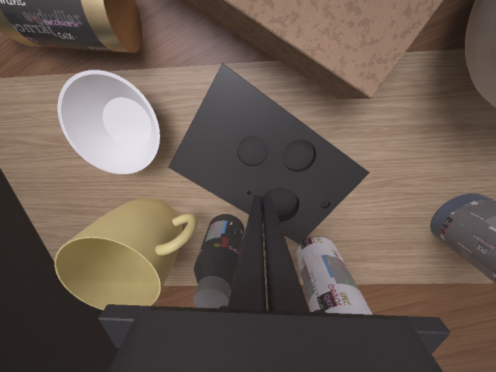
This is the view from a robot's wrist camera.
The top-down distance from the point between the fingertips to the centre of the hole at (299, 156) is 4.7 centimetres.
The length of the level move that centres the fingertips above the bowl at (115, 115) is 15.0 centimetres.
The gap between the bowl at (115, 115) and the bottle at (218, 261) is 9.6 centimetres.
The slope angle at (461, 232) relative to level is 90°.
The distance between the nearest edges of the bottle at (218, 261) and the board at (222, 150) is 2.0 centimetres.
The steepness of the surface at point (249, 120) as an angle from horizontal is 0°.
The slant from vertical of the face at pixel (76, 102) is 32°.
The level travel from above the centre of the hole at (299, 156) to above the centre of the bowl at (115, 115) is 18.0 centimetres.
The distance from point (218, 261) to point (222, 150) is 10.7 centimetres.
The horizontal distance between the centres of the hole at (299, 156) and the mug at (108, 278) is 20.3 centimetres.
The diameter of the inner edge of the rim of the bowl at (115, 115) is 8.5 centimetres.
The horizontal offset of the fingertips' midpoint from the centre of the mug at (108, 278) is 15.7 centimetres.
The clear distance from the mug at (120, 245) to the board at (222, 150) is 3.1 centimetres.
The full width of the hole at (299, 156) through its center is 3.4 centimetres.
